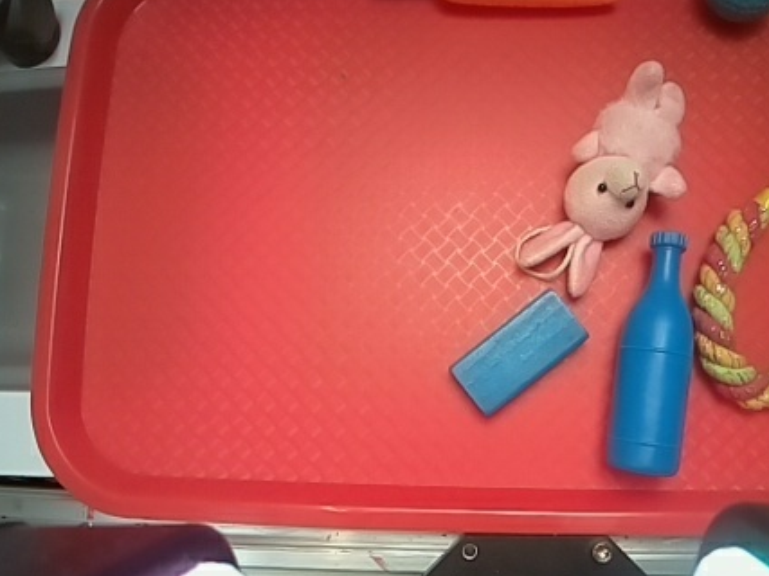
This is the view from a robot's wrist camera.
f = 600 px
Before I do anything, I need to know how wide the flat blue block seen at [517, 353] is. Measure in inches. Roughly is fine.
It's about 1 inch across.
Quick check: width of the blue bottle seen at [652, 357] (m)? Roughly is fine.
Best guess: 0.03 metres.
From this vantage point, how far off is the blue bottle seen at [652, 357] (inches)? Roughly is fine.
It's 10 inches away.
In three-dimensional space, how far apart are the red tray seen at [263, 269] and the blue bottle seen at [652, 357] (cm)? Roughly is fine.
Somewhere around 19 centimetres.
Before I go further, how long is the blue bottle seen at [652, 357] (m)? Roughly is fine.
0.11 metres, roughly.
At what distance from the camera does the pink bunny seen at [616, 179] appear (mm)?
It's about 271 millimetres away.
